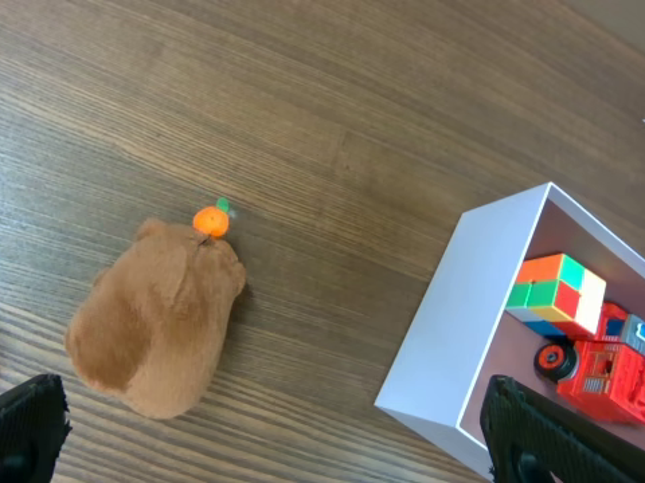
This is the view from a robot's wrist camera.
Operator: Assuming they are the same real size, which would fill more of this camera's frame, the red toy truck or the brown plush?
Robot: The brown plush
Operator: Taking x as the pixel column, increasing rightward, which object would argmin over x return: the brown plush or the red toy truck?
Robot: The brown plush
Operator: To separate the red toy truck from the brown plush by inserting the gripper between them, on which side of the red toy truck does it enter in the image, left or right?
Robot: Left
Operator: If a point cloud filter discards everything beyond a cutoff distance, which of the red toy truck or the brown plush could survive while the other is cut?
Robot: The brown plush
